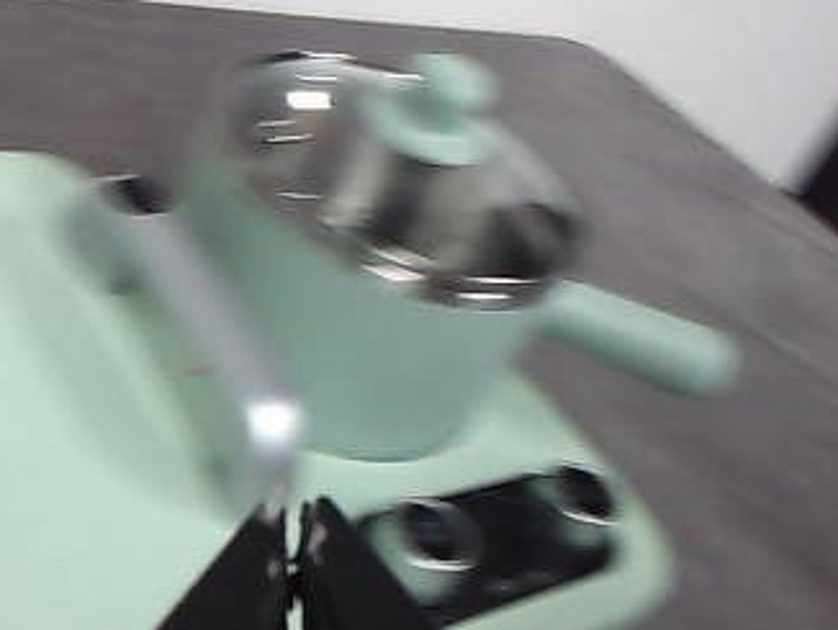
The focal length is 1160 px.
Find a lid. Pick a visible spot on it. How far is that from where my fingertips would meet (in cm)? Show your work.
Where the fingertips would meet: at (303, 538), depth ≈ 12.3 cm
Lid: at (397, 168), depth ≈ 44.1 cm
Ahead = object depth - fingertip depth = 44.1 - 12.3 = 31.8 cm
Right of the fingertips ≈ 3.8 cm
Down from the fingertips ≈ -6.4 cm
Distance = √(ahead² + right² + down²) = √(31.8² + 3.8² + (-6.4)²) = 32.7 cm
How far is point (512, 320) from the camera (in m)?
0.43
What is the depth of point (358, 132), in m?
0.45
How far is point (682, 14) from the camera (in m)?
1.24
